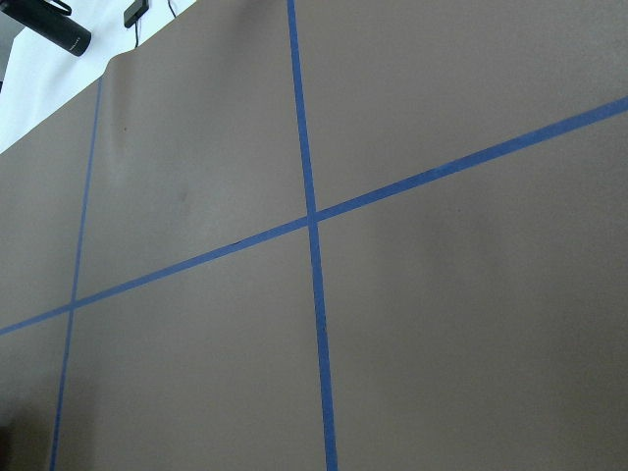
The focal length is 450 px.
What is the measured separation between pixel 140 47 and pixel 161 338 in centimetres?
47.2

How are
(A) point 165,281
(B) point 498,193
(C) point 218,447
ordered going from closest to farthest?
(B) point 498,193 → (C) point 218,447 → (A) point 165,281

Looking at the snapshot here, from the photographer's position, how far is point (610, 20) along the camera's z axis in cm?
31.3

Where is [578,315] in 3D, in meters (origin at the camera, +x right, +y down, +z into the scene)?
(0.162, 0.050, 0.277)

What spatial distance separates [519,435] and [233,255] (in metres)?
0.30

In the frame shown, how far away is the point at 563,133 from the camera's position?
0.31 meters

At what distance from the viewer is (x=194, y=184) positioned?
533mm

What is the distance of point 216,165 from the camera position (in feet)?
1.71

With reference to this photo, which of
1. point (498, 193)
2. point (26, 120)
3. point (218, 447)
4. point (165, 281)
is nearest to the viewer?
point (498, 193)

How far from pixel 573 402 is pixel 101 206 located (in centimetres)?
60.9

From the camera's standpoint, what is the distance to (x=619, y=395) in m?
0.26

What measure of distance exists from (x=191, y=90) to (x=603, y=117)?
470 millimetres

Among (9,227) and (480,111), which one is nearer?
(480,111)

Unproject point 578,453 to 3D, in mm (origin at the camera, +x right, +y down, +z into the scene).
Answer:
(151, 126, 258)

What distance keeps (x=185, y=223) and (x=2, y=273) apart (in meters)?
0.47

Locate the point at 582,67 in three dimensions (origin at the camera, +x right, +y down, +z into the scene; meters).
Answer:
(0.188, -0.117, 0.316)

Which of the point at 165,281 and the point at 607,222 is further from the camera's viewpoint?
the point at 165,281

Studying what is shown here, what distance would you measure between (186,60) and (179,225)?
0.805ft

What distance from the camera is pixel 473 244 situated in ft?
1.07

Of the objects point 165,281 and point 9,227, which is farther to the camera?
point 9,227

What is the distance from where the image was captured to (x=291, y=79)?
48.6 centimetres

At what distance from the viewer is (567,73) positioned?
1.052 ft

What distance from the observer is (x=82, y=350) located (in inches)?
22.52
